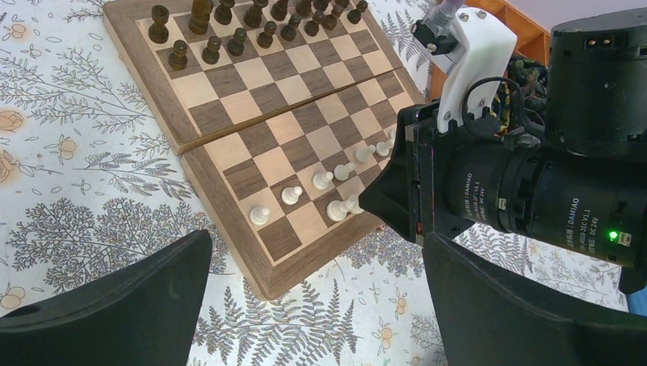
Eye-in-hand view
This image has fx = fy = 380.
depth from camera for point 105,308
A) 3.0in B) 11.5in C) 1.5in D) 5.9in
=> A
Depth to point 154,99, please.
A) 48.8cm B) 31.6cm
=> B
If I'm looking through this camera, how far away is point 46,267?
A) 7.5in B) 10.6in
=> B
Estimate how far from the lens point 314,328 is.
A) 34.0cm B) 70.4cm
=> A
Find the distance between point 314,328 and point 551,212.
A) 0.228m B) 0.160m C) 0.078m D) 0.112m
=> A
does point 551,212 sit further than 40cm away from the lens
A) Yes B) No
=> B
